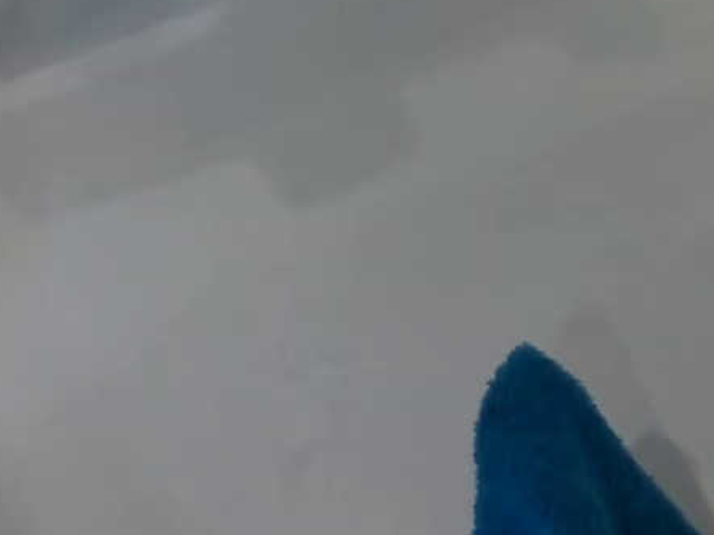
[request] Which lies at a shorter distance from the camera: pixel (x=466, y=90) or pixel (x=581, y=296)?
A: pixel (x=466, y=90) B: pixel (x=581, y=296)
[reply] B
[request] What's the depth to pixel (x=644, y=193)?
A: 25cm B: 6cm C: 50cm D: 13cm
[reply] A
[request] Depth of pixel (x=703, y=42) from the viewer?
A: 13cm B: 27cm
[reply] B
